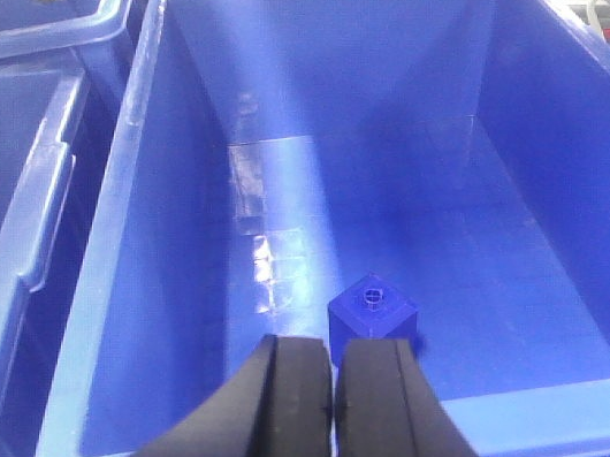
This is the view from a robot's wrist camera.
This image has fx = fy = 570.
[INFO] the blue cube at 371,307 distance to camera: 0.376 meters
